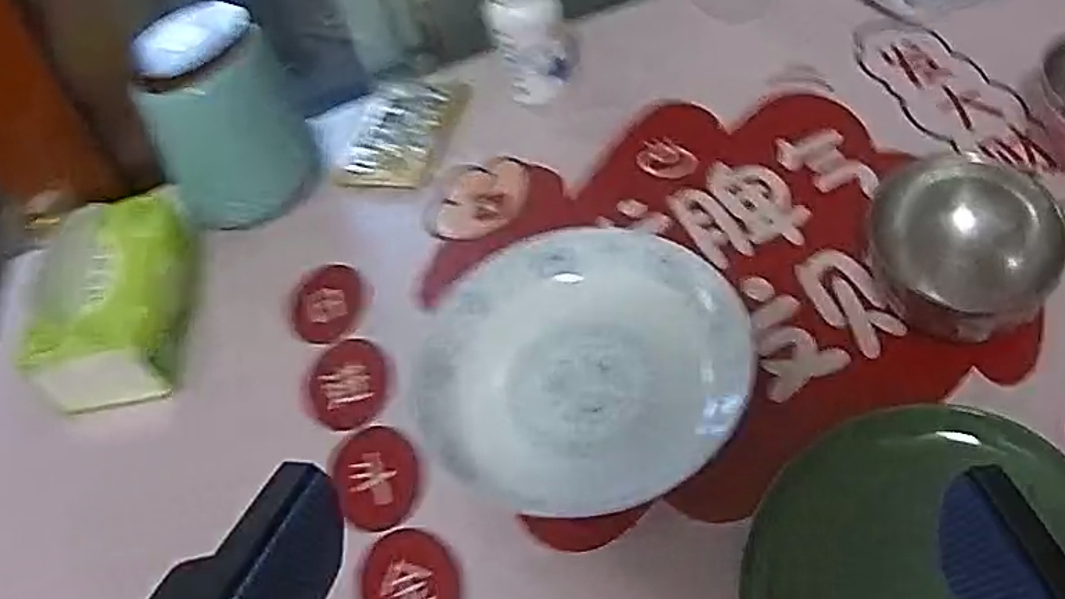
1. How wide is the white plate @ (585, 369) from the gripper's point of view?
[A] 4 in
[B] 2 in
[C] 7 in
C
2. Estimate the true distance between the small steel bowl @ (971, 243) and the white plate @ (585, 369).
[A] 9 in
[B] 6 in
[C] 13 in
[D] 4 in
A
